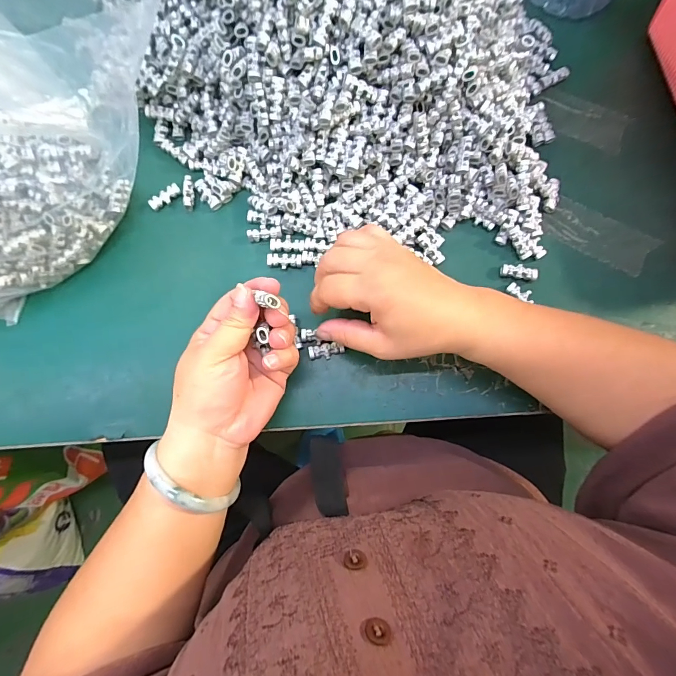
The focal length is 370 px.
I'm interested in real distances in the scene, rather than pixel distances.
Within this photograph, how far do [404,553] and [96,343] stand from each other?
11.48 inches

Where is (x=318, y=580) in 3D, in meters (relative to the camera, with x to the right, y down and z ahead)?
(-0.010, 0.131, 0.200)

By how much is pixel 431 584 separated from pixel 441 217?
0.279 m

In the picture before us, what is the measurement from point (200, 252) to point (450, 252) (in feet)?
0.736

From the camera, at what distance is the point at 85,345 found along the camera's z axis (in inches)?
12.59

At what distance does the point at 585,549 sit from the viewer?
19.2 cm

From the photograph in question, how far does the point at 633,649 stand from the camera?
0.491ft

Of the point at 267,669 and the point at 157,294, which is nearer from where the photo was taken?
the point at 267,669

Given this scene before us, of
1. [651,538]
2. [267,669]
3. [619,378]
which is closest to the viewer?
[267,669]

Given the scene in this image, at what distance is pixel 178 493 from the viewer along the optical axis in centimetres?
23.2

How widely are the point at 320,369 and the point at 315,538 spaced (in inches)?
5.03

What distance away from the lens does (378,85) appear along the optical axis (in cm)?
31.0

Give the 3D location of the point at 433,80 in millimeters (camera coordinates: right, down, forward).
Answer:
(76, -204, 297)

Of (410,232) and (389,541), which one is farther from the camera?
(410,232)

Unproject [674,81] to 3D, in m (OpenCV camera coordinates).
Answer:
(0.315, -0.240, 0.346)

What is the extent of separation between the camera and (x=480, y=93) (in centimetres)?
30.8

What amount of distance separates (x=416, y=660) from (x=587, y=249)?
1.110 ft

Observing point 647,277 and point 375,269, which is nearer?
point 375,269

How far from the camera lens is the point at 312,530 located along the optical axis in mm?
242

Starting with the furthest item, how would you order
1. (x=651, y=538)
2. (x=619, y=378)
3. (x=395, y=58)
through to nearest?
(x=395, y=58) > (x=619, y=378) > (x=651, y=538)

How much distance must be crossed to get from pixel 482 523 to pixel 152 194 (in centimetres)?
36.8

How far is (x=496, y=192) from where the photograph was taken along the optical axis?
1.062ft

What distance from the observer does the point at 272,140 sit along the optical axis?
32.1 cm
